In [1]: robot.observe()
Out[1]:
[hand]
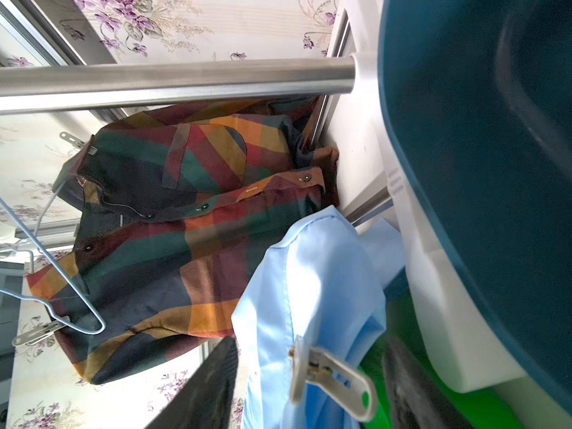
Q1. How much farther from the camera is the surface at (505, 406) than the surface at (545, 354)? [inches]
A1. 2.8 in

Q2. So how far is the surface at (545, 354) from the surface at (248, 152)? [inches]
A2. 16.3 in

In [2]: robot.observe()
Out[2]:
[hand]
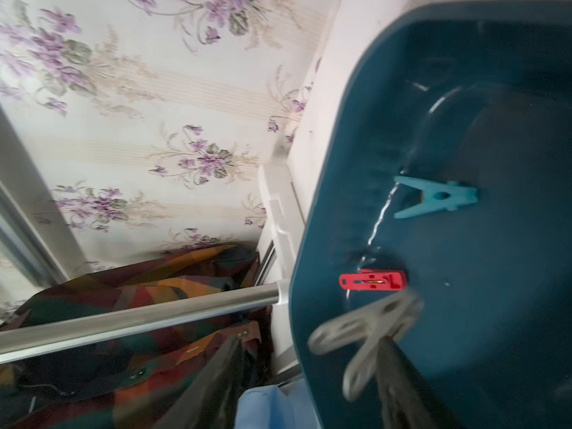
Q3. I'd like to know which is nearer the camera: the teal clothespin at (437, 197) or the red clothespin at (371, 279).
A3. The teal clothespin

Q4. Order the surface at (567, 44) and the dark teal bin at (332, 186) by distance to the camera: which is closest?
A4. The surface at (567, 44)

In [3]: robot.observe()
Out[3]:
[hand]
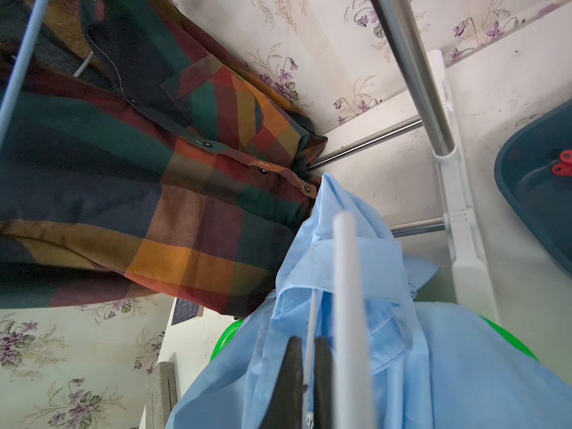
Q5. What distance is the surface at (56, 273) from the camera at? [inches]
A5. 8.9 in

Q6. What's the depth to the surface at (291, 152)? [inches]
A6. 17.1 in

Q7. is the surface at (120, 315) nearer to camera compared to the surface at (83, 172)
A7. No

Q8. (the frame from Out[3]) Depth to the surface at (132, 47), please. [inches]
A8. 12.0 in

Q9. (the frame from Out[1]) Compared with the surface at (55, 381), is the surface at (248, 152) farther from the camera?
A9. No

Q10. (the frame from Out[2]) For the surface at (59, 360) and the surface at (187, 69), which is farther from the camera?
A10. The surface at (59, 360)

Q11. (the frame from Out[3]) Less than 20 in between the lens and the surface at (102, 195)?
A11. Yes

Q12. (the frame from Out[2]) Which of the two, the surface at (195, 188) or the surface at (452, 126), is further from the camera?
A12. The surface at (195, 188)

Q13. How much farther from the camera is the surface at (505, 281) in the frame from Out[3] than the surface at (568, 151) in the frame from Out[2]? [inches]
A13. 5.5 in

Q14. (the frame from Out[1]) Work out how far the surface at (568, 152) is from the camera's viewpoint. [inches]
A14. 3.5 in

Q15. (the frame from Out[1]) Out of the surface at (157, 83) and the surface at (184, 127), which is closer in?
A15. The surface at (157, 83)

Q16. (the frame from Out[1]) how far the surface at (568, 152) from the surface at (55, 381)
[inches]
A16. 47.1 in

